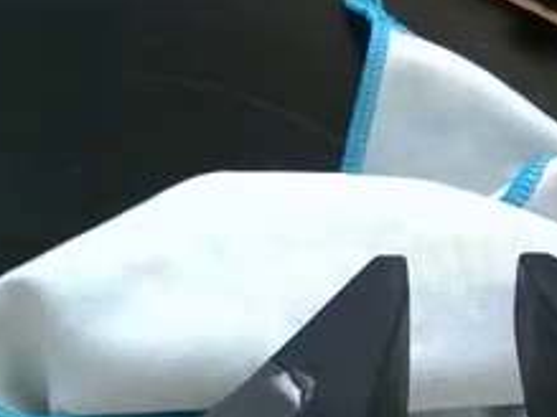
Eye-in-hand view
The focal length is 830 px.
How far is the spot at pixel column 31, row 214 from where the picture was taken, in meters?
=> About 0.262 m.
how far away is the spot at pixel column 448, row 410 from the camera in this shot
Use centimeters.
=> About 19.7 cm.
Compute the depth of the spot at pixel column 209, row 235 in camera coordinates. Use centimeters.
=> About 22.1 cm.
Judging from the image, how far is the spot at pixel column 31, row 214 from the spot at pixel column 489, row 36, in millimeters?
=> About 155 mm.
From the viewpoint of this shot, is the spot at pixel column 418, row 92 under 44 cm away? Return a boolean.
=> True
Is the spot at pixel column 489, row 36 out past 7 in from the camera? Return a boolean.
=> True
